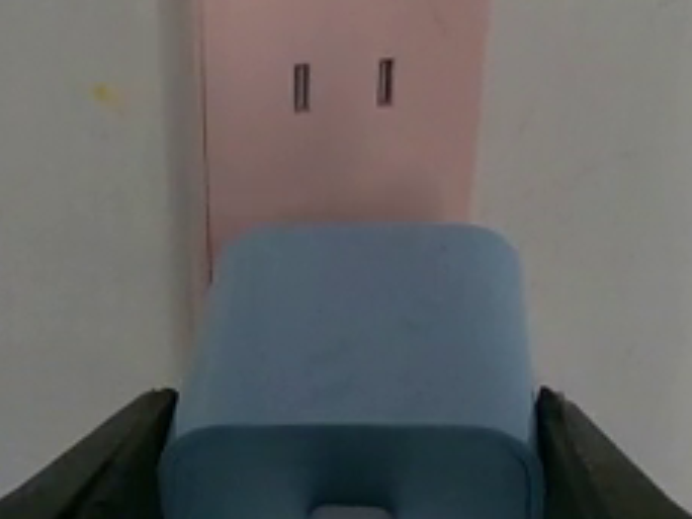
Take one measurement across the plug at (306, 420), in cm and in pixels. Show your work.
Physical size: about 3.8 cm
Edges: (174, 420), (532, 420)
Size in pixels = 532 - 174 = 358 px
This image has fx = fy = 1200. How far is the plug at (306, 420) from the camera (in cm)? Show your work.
Distance from the camera = focal length * physical size / size in pixels = 1200 * 3.8 / 358 = 12.7 cm
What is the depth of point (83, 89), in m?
0.190
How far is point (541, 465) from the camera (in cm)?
12.7
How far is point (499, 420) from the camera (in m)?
0.126
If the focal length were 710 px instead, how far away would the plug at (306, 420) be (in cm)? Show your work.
Distance from the camera = focal length * physical size / size in pixels = 710 * 3.8 / 358 = 7.5 cm
